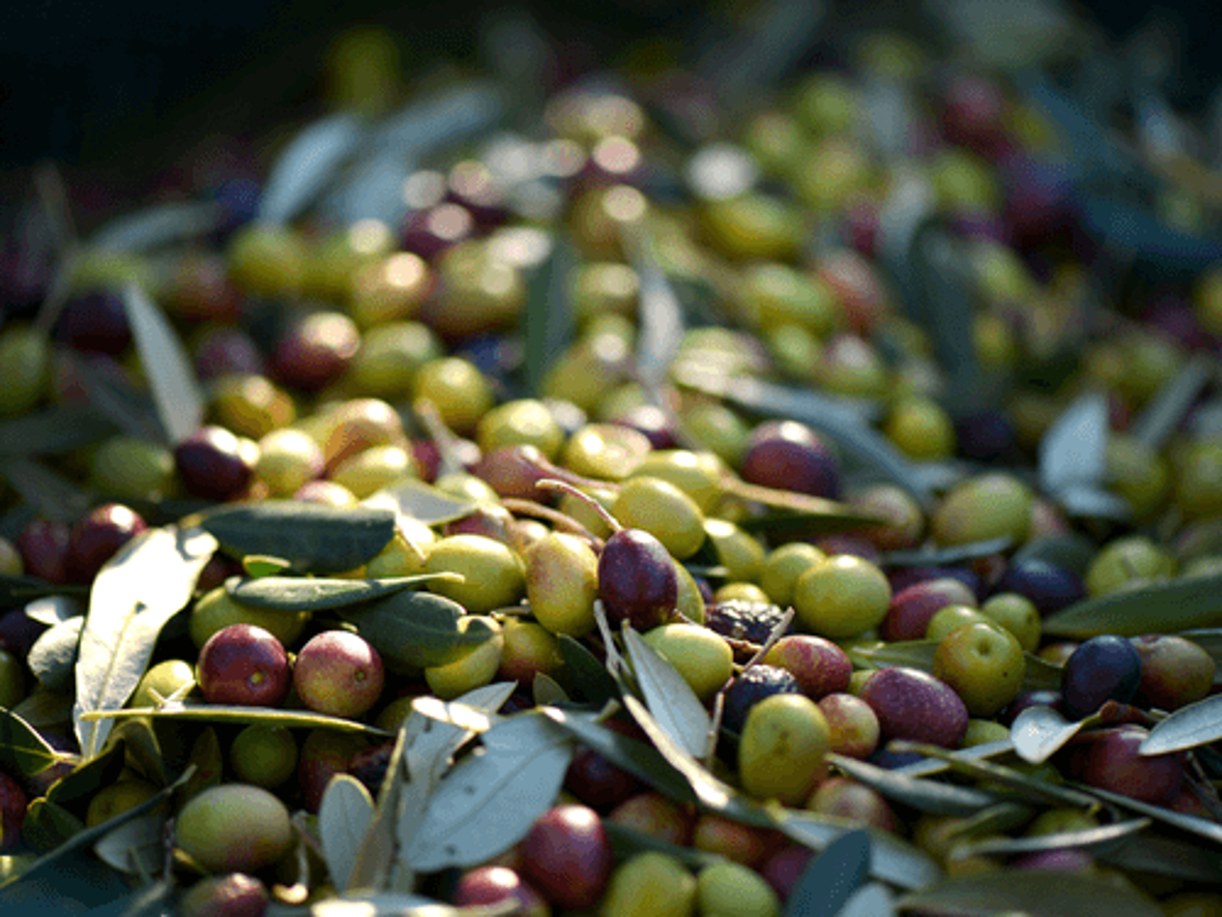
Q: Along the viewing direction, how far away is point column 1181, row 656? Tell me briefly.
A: Maybe 300 millimeters.
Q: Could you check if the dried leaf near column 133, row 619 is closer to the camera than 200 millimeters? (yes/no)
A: no
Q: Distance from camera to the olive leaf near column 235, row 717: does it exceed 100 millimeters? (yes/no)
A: yes
